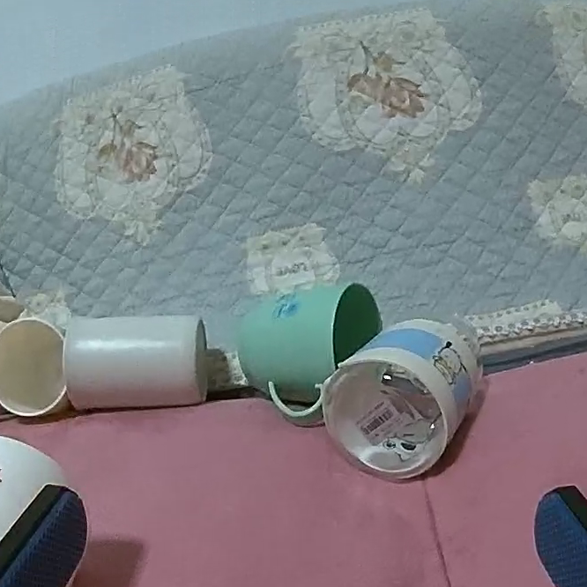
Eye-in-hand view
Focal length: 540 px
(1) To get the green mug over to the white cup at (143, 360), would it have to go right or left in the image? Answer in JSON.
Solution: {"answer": "left"}
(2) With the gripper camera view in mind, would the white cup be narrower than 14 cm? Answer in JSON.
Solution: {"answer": true}
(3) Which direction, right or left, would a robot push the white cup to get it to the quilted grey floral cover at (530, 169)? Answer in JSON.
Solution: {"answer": "right"}
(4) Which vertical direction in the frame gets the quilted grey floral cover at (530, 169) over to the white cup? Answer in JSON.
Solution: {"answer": "down"}
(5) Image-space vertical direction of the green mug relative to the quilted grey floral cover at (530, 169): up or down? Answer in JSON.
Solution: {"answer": "down"}
